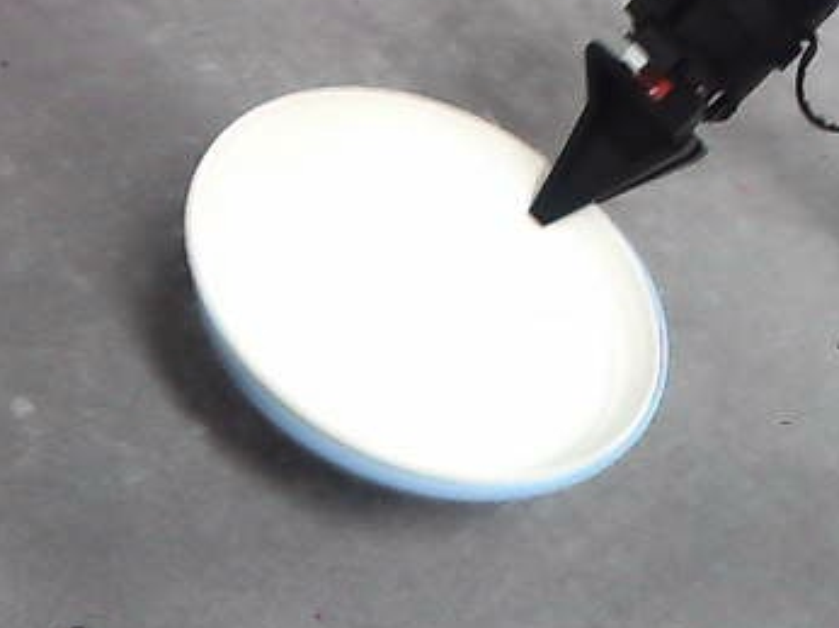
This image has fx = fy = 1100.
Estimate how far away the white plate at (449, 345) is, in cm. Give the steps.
Real span: about 21.6 cm
Opposite edges: (200, 165), (642, 431)
Apparent span = sqrt((642 - 200)^2 + (431 - 165)^2) = 516 px
Depth = focal length * real span / apparent span = 1100 * 21.6 / 516 = 46.0 cm
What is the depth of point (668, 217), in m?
0.662
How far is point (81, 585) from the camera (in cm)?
40.6
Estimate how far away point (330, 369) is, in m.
0.455
